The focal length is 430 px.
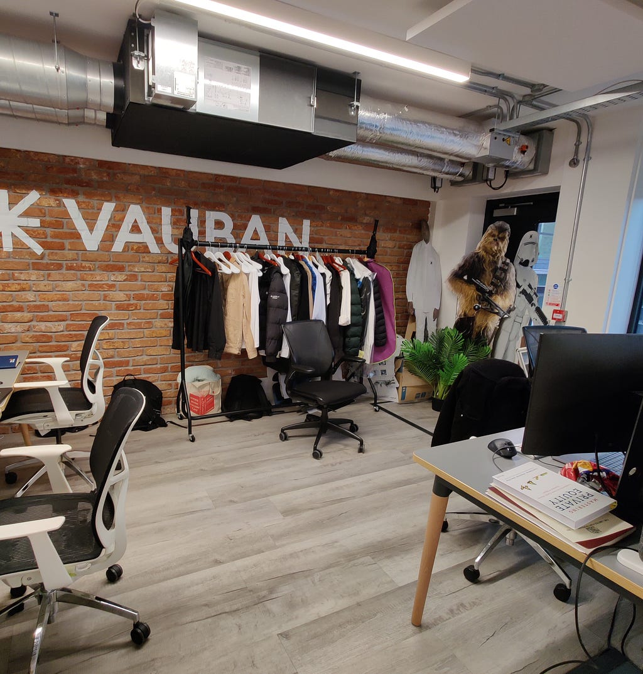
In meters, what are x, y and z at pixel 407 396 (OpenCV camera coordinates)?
(0.94, 0.65, 4.74)

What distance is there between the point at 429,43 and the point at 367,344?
8.51 ft

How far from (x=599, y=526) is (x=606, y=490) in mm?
207

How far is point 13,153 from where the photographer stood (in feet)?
10.3

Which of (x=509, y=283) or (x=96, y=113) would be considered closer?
(x=96, y=113)

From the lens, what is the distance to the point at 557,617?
76.2 inches

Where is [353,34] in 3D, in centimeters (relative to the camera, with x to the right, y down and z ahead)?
(17, -156, 224)

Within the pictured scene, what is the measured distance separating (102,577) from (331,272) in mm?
2946

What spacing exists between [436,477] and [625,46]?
231 cm

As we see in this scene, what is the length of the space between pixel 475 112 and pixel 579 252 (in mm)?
1461

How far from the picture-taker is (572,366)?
1.27 m

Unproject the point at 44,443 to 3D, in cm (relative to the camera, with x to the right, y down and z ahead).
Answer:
(-208, 80, 326)

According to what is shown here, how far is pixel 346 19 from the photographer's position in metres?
2.37

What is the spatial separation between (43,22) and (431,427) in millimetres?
4058

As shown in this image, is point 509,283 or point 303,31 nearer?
point 303,31

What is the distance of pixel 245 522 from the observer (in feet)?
8.18

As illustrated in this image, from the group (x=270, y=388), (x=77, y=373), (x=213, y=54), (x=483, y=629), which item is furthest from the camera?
(x=270, y=388)

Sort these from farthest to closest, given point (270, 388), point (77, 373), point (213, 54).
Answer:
point (270, 388), point (77, 373), point (213, 54)

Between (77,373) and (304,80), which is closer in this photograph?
(304,80)

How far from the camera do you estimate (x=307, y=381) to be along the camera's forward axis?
3877mm

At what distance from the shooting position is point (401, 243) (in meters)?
4.97

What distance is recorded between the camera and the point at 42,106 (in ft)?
8.54

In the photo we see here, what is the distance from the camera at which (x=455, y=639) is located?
5.88 feet
